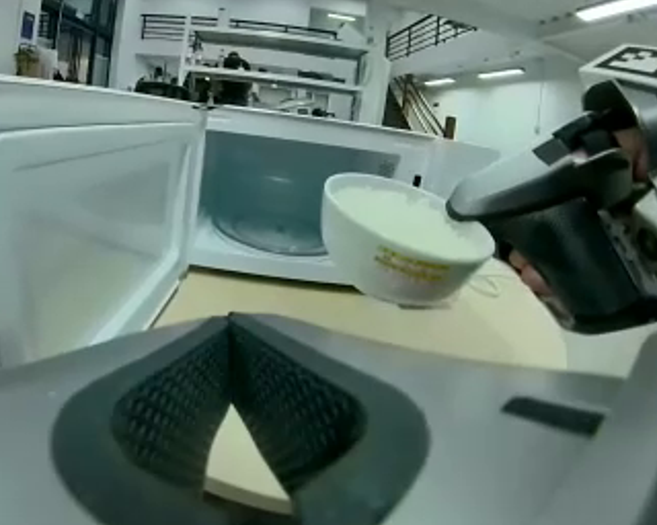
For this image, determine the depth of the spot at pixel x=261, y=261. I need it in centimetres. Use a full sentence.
In camera coordinates, the spot at pixel x=261, y=261 has a depth of 47.5 centimetres.
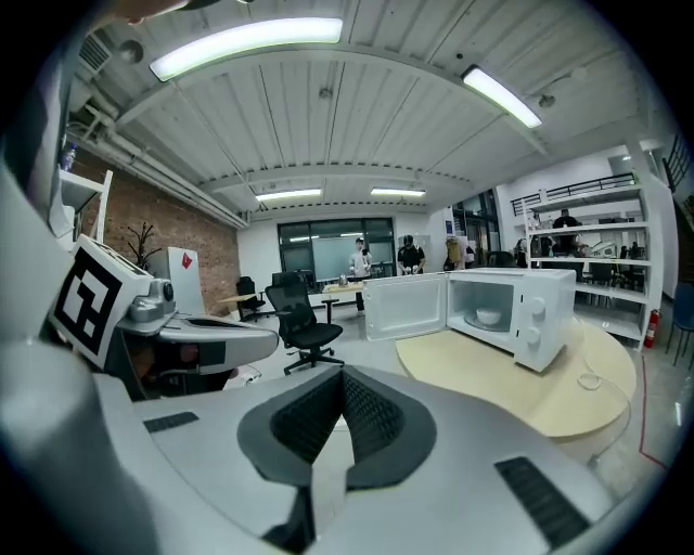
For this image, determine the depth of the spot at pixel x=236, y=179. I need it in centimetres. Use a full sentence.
In camera coordinates, the spot at pixel x=236, y=179 has a depth of 224.0 centimetres.
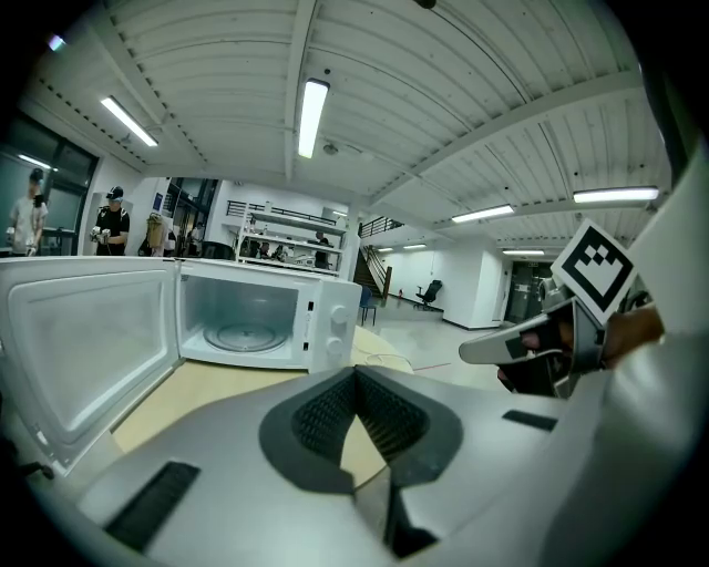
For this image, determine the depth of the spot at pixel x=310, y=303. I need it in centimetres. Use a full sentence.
In camera coordinates, the spot at pixel x=310, y=303 has a depth of 39.1 centimetres.
